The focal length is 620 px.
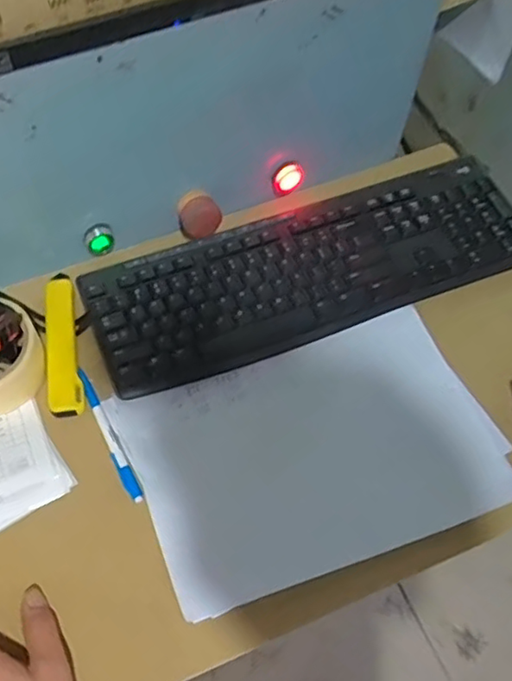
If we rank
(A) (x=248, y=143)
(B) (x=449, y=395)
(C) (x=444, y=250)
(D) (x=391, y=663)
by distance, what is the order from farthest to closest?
(D) (x=391, y=663) > (A) (x=248, y=143) > (C) (x=444, y=250) > (B) (x=449, y=395)

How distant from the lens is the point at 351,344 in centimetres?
56.4

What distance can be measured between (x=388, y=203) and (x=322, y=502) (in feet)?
1.009

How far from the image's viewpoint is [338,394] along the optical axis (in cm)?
55.5

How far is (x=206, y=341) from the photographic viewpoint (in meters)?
0.557

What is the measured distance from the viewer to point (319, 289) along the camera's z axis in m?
0.591

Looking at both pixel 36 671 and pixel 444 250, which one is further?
pixel 444 250

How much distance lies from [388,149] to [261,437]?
370 mm

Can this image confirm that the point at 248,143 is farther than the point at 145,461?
Yes

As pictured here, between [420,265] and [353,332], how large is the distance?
0.113 m

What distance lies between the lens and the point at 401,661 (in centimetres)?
140.5

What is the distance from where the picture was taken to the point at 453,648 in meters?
1.432

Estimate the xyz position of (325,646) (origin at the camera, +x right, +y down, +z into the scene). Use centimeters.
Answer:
(16.0, 70.5, 138.5)

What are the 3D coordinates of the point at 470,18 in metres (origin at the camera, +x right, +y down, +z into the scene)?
(0.202, -0.304, 0.648)

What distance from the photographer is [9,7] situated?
414mm

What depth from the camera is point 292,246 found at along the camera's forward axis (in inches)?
24.23

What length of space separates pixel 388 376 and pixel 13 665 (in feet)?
1.250

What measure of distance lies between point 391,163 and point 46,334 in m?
0.427

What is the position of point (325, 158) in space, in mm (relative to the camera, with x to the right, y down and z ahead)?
(79, -211, 767)

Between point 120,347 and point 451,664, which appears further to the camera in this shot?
point 451,664

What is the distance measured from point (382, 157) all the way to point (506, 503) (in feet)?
1.317

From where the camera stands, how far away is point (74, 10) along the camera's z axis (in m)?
0.435

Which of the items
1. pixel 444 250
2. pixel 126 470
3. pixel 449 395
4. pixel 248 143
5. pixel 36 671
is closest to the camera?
pixel 36 671
